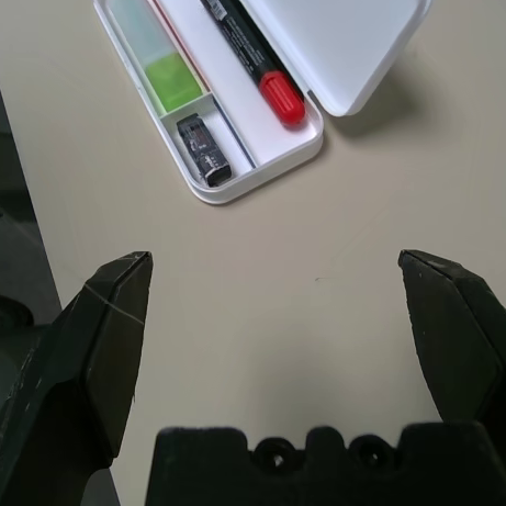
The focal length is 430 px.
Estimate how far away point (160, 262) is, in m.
0.24
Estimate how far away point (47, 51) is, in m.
0.30
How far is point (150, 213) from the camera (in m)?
0.25
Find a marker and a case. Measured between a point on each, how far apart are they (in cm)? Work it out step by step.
Marker: pixel (262, 64), depth ≈ 26.2 cm
Case: pixel (338, 33), depth ≈ 23.2 cm
Offset across the image ≈ 4.0 cm
Depth offset = 26.2 - 23.2 = 3.0 cm
Straight-line distance = √(offset across the image² + depth offset²) = √(4.0² + 3.0²) = 5.0 cm
